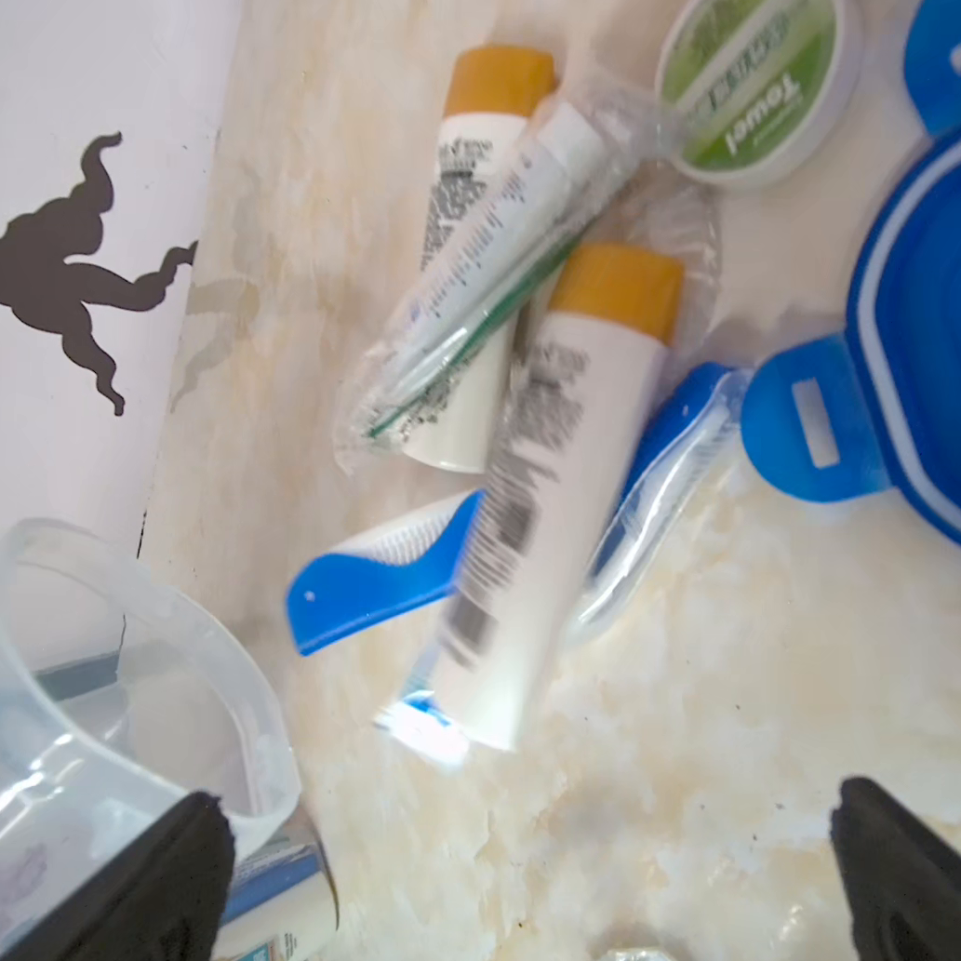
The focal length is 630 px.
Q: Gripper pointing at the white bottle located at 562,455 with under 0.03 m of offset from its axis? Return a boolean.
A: true
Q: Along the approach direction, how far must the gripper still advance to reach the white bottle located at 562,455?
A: 0.087 m in the pointing direction.
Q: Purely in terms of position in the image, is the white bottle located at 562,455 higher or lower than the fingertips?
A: The white bottle located at 562,455 is higher in the image.
